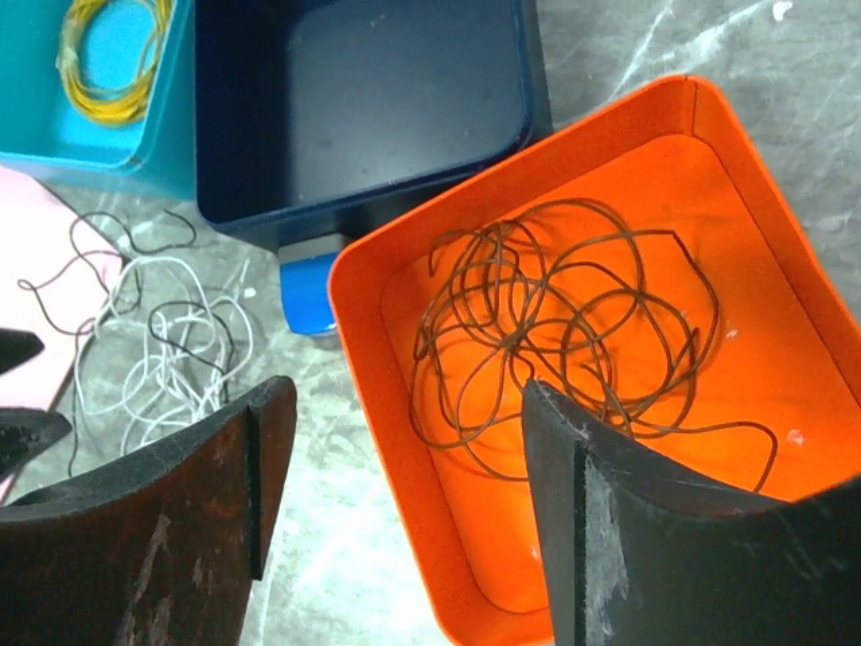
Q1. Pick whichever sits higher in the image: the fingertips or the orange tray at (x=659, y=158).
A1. the orange tray at (x=659, y=158)

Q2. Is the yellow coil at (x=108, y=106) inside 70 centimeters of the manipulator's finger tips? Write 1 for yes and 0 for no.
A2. 1

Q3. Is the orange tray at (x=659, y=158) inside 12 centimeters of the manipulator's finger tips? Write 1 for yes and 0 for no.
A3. 0

